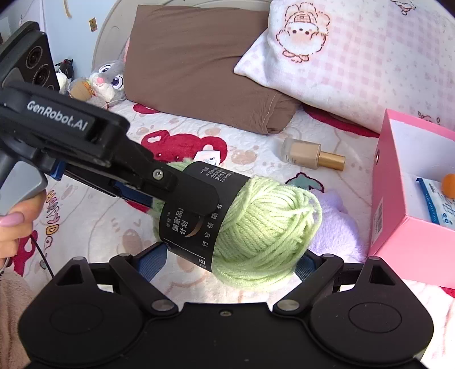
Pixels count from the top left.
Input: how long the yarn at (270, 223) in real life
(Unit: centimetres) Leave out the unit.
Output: 6.4
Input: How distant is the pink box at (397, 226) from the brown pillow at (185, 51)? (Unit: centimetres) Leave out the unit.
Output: 57.1
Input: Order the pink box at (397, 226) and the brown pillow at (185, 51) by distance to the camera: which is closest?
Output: pink box
